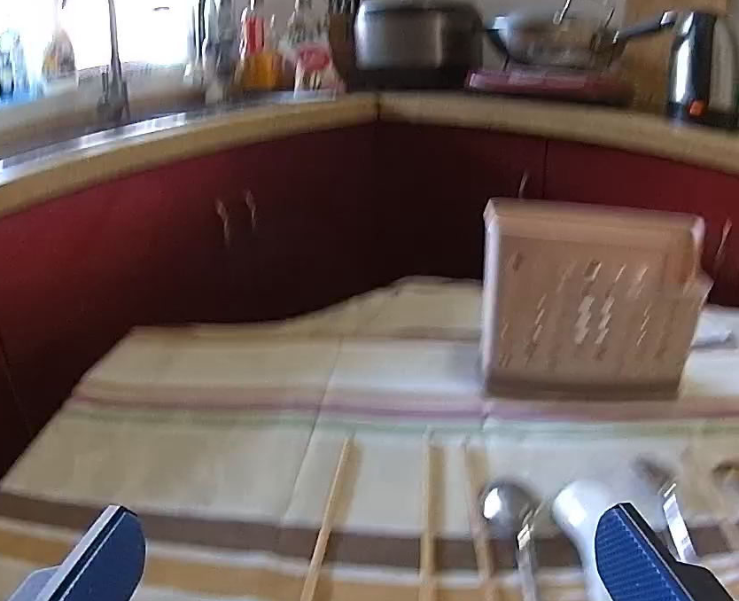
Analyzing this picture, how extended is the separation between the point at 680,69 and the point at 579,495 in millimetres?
867

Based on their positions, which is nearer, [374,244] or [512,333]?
[512,333]

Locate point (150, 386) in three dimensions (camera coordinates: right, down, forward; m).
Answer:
(-0.202, 0.076, 0.469)

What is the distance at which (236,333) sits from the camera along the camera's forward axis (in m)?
0.560

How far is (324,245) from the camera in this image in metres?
1.034

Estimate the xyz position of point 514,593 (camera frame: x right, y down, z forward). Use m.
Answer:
(0.082, 0.162, 0.266)

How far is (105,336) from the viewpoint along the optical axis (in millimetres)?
696

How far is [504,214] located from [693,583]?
379 millimetres

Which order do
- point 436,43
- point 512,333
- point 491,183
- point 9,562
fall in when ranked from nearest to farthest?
point 9,562 < point 512,333 < point 491,183 < point 436,43

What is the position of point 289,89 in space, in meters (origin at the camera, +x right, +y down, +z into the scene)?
(-0.197, -0.527, 1.282)

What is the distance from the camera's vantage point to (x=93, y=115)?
3.553ft

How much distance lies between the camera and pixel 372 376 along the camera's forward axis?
0.478 metres

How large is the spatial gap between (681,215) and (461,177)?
41.8cm

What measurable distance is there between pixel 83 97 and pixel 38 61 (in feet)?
0.505

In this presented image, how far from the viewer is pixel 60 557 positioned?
0.287m

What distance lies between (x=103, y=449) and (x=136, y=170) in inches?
16.80

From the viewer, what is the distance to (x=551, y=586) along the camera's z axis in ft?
0.880

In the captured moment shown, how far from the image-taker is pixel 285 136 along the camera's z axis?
0.890 metres

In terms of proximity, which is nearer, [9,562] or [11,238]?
[9,562]

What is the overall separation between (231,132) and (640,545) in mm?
808

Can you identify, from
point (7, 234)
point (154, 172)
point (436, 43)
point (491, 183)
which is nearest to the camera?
point (7, 234)

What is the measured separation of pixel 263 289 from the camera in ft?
3.042

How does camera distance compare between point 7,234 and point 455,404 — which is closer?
point 455,404
